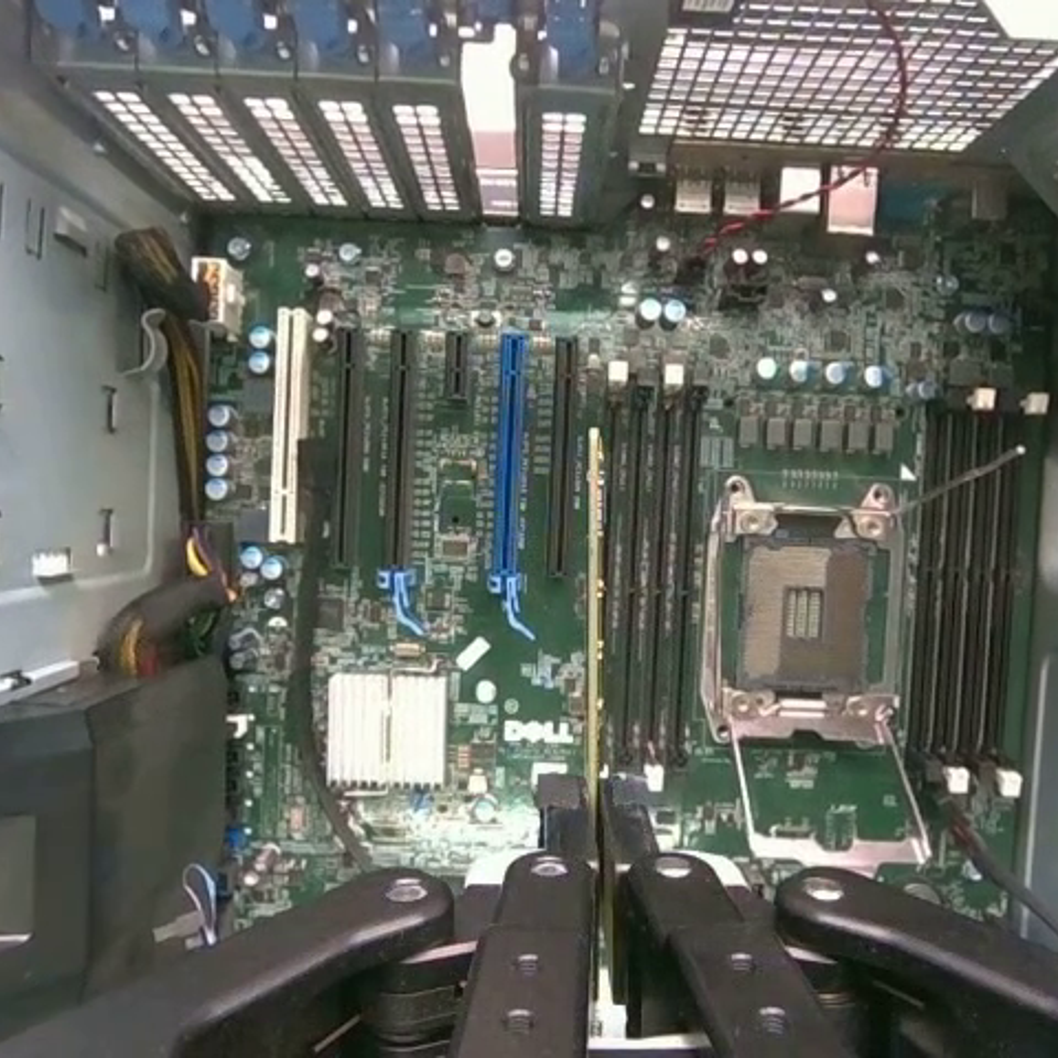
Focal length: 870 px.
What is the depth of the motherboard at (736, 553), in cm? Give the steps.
Real span: about 30.6 cm
Edges: (236, 561), (1032, 549)
Span in pixels = sqrt((1032 - 236)^2 + (561 - 549)^2) = 796 px
Distance = focal length * real span / span in pixels = 870 * 30.6 / 796 = 33.4 cm
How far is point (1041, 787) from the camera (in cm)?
33.1
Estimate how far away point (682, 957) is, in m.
0.086
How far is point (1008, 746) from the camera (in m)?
0.339
